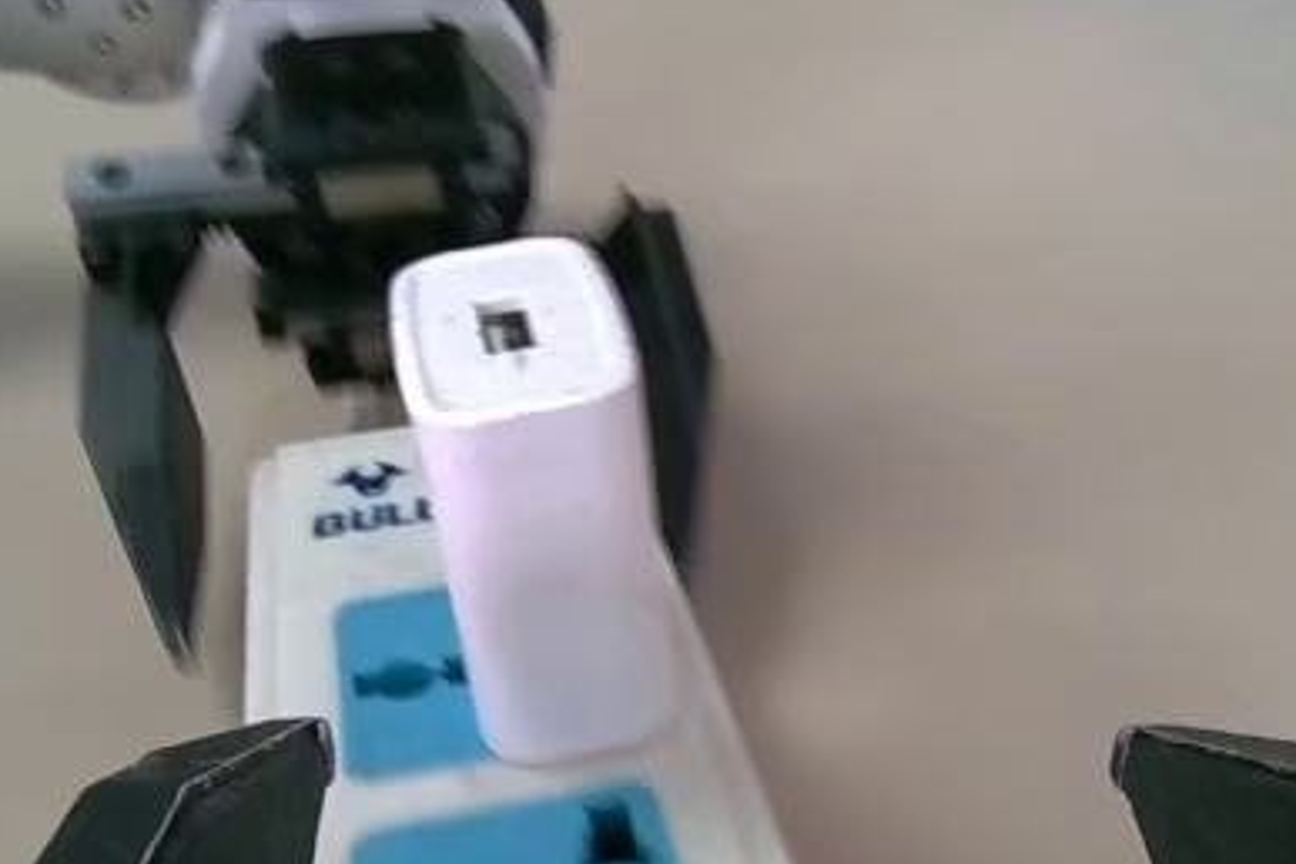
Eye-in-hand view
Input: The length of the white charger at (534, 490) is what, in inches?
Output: 2.4 inches, roughly.
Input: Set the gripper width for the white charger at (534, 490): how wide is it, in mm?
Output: Best guess: 25 millimetres.
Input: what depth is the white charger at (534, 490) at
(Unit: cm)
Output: Its depth is about 14.1 centimetres.
